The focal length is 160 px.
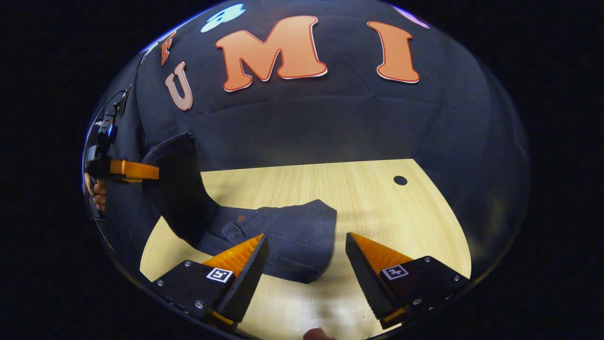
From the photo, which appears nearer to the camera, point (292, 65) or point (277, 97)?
point (292, 65)

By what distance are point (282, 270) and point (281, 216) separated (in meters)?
0.163

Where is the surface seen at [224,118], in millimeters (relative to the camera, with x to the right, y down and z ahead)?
(-301, -241, 490)

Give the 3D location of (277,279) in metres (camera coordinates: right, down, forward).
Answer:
(-0.055, 0.259, 0.247)

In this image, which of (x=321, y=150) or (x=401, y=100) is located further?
(x=321, y=150)

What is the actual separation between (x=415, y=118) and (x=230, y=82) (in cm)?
68.4

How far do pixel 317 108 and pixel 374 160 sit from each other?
0.351 metres

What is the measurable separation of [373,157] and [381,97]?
0.281 meters

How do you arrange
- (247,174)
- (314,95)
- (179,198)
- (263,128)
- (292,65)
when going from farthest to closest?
(247,174)
(263,128)
(314,95)
(292,65)
(179,198)

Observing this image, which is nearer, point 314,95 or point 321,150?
point 314,95

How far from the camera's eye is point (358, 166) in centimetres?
57.8

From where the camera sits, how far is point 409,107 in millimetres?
388

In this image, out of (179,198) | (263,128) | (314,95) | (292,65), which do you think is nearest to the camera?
(179,198)

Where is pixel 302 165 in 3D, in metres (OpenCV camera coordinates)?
(-0.003, -0.042, 0.632)

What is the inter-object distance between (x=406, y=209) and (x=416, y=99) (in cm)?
42.9

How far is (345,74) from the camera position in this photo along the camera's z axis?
342 millimetres

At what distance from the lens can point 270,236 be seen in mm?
323

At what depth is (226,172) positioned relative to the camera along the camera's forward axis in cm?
67.1

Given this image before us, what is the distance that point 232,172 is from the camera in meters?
0.663

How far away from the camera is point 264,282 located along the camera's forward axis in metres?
0.239

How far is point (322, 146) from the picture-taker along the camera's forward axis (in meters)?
0.548

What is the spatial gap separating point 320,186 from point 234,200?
30.8 centimetres

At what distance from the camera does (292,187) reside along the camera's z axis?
52.3 centimetres
